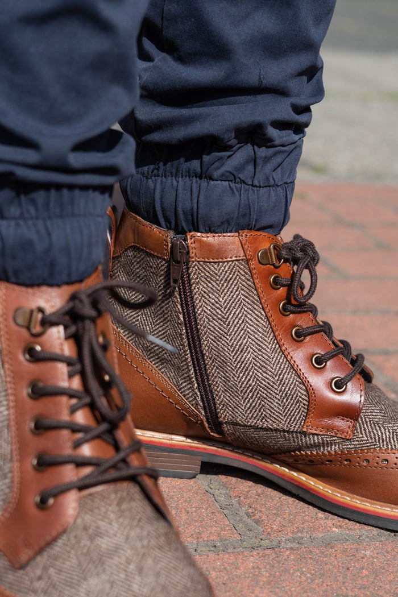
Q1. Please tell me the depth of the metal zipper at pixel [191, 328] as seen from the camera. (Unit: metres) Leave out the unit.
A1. 0.649

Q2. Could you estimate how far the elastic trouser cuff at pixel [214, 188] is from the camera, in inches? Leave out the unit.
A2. 25.0

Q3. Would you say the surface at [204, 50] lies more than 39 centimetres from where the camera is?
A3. Yep

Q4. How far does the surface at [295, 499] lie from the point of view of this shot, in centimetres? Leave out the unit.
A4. 66.8

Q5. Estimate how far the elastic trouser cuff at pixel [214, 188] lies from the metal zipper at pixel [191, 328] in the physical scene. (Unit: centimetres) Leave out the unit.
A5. 9.5

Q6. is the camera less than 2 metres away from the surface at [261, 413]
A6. Yep

